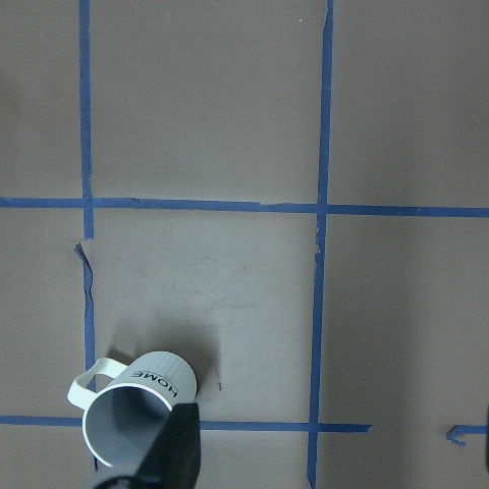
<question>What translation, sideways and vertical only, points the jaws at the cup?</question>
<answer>left: 7.6 inches and down: 5.7 inches</answer>
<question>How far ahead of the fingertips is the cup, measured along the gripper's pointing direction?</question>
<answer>11.8 inches</answer>
